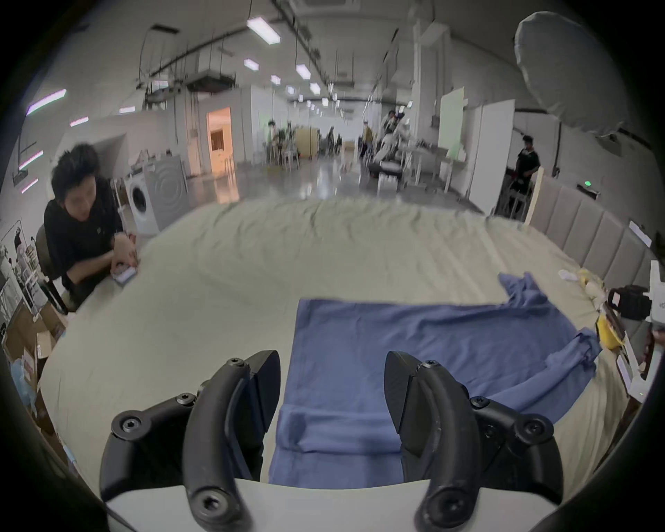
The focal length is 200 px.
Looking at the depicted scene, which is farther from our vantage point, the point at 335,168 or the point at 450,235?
the point at 335,168

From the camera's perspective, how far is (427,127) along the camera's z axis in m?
4.105

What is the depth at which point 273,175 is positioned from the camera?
431.8 cm

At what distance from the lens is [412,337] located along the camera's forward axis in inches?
10.99

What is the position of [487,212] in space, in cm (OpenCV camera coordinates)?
(226.3, -79.7, 223.9)

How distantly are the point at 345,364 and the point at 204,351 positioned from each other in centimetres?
21.6

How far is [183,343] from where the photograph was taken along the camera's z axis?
0.249 meters

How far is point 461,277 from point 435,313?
0.158 metres

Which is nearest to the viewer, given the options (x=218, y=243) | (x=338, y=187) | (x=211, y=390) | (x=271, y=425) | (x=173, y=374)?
(x=211, y=390)

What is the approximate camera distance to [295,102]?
5.134 metres

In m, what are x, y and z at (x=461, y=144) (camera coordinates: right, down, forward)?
(2.336, -2.222, 2.627)

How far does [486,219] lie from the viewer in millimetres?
771

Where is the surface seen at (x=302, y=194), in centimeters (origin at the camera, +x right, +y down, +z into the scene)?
(-46.3, -112.5, 290.9)

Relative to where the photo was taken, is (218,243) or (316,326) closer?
(316,326)

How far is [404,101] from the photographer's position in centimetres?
472.9

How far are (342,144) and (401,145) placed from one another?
3167 mm

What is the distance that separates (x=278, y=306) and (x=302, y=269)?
0.364 ft

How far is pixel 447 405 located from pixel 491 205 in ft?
10.388

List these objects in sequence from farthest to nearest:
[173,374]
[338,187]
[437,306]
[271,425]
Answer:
1. [338,187]
2. [437,306]
3. [173,374]
4. [271,425]

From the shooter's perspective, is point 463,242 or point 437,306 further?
point 463,242

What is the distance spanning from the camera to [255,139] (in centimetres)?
527.1

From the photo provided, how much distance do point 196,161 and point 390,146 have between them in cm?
623.2

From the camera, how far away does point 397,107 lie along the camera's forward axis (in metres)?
4.907
